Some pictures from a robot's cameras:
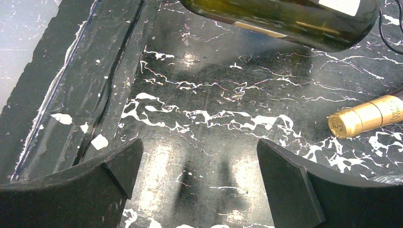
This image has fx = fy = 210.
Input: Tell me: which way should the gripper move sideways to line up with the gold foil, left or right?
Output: right
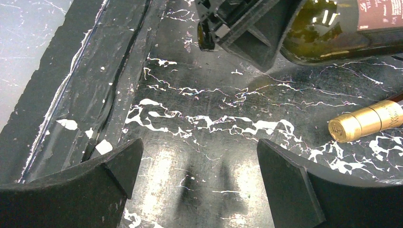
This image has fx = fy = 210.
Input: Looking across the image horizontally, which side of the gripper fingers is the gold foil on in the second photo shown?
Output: right
